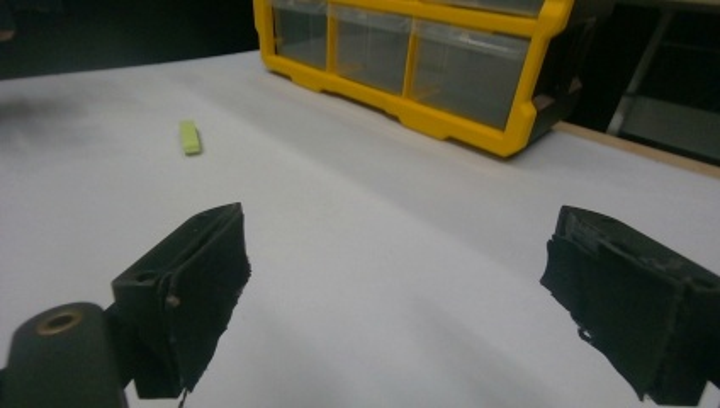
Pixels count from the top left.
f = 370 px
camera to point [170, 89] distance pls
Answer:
18.1 inches.
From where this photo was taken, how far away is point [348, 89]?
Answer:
17.4 inches.
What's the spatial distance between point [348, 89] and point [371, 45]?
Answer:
2.3 inches.
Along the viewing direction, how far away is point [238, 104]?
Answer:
16.9 inches.
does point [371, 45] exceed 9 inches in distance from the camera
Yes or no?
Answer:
Yes.
